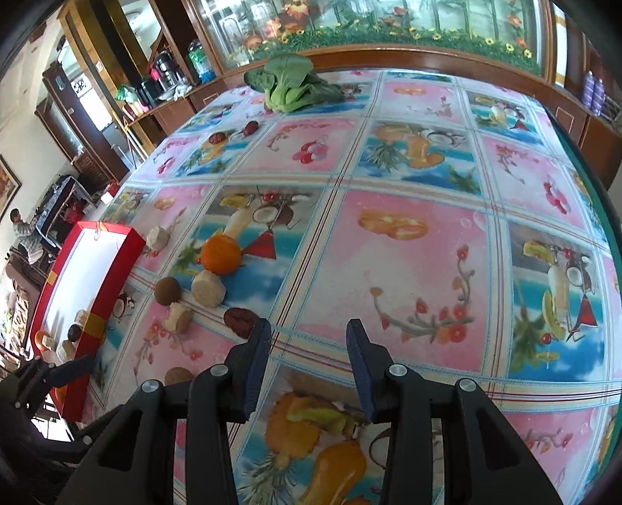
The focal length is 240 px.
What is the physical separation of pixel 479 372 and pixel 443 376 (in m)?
0.025

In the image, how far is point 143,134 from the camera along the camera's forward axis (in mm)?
1483

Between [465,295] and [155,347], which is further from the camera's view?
[155,347]

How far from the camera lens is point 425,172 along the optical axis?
0.637 ft

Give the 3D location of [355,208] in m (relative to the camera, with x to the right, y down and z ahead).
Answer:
(0.039, -0.044, 0.189)

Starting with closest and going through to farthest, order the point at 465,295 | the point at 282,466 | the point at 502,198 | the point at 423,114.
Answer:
the point at 282,466 → the point at 465,295 → the point at 502,198 → the point at 423,114

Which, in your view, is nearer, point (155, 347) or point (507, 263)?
point (507, 263)

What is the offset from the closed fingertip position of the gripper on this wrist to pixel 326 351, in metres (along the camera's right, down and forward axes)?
(0.010, 0.017, 0.009)

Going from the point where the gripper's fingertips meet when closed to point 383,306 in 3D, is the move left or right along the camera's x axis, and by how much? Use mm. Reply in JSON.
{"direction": "right", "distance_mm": 46}

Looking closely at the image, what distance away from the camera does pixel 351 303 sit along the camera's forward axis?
150 millimetres

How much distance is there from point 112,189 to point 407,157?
3.646 m

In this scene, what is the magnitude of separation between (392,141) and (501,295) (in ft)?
0.632

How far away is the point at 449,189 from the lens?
17.8 cm

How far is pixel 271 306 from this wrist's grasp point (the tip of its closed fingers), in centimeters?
4.3

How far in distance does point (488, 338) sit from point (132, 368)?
0.281 metres

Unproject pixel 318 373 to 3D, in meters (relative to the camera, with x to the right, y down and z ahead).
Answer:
(0.006, 0.065, 0.132)

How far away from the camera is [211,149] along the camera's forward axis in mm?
328

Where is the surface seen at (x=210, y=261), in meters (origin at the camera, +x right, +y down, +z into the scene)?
(-0.074, -0.001, 0.170)

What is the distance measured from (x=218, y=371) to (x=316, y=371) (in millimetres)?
74

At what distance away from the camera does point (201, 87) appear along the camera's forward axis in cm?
104.2

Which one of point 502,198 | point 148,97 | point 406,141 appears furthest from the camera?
point 148,97

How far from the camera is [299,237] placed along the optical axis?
188 millimetres

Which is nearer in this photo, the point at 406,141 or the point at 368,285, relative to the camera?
the point at 368,285

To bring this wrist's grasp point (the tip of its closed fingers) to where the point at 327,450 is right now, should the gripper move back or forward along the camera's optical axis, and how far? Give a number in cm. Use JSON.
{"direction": "back", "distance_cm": 2.4}

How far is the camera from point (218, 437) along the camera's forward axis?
0.047m

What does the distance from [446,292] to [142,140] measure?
2.361 metres

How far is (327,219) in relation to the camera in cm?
19.1
